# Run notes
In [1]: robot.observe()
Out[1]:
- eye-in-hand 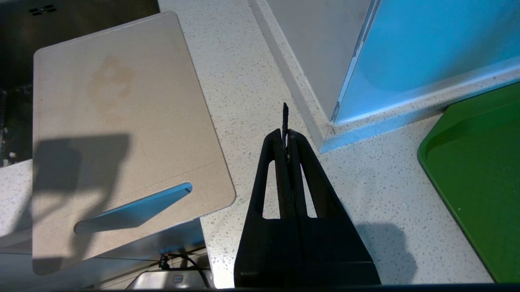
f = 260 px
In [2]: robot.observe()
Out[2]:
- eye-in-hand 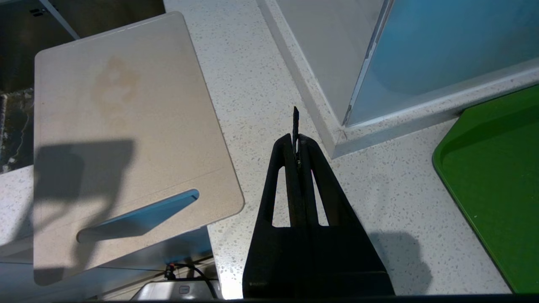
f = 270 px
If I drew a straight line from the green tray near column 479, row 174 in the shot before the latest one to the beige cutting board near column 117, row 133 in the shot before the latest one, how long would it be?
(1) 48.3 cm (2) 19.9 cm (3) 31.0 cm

1

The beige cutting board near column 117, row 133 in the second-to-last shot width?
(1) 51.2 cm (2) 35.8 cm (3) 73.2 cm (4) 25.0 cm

4

